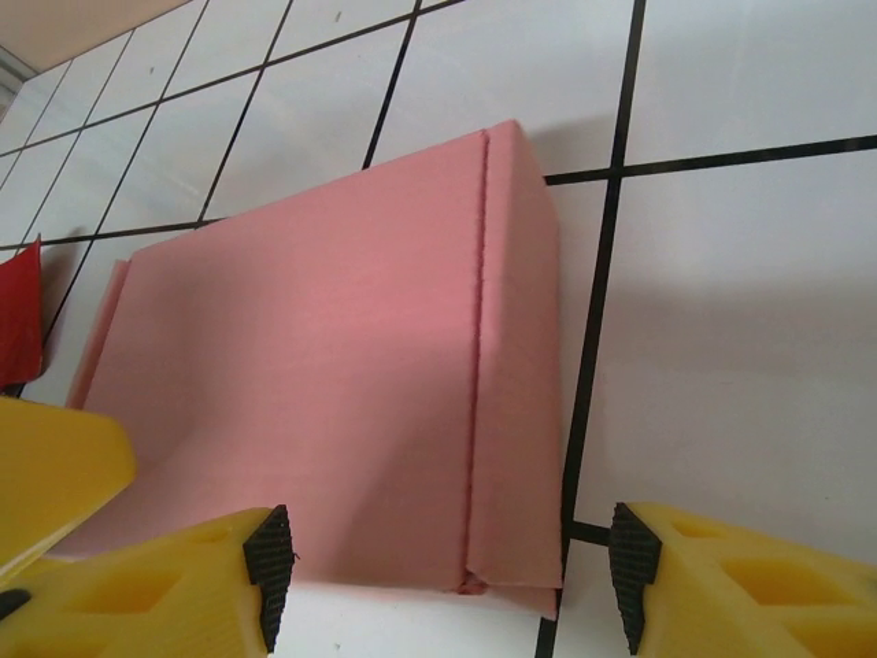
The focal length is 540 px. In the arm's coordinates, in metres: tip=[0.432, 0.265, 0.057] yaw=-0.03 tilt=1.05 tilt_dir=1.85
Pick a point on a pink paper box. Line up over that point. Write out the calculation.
Pink paper box: pixel (336, 352)
Going straight down, the gripper lands at: (461, 537)
Gap right in the picture ≈ -0.030 m
Gap up in the picture ≈ 0.044 m
Picture right, in the arm's axes = (cos(yaw), sin(yaw)) = (cos(-0.03), sin(-0.03)) = (1.000, -0.030)
Picture up, in the arm's axes = (-sin(yaw), cos(yaw)) = (0.030, 1.000)
Move = gap right * picture right + gap up * picture up = -0.030 * (1.000, -0.030) + 0.044 * (0.030, 1.000) = (-0.029, 0.045) m
New position = tip + move = (0.432, 0.265) + (-0.029, 0.045) = (0.403, 0.310) m
Distance to move = sqrt((-0.029)^2 + 0.045^2) = 0.054 m
Lined up to begin with (within 0.02 m)? 0.054 >= 0.02, so no
